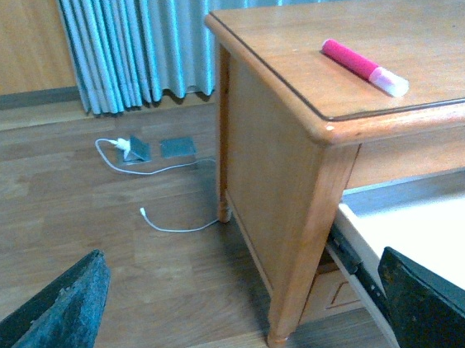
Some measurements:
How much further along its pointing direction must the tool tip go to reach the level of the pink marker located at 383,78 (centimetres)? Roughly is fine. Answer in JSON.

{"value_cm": 25}

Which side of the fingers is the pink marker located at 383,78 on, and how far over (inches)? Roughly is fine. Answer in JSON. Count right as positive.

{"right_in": 6}

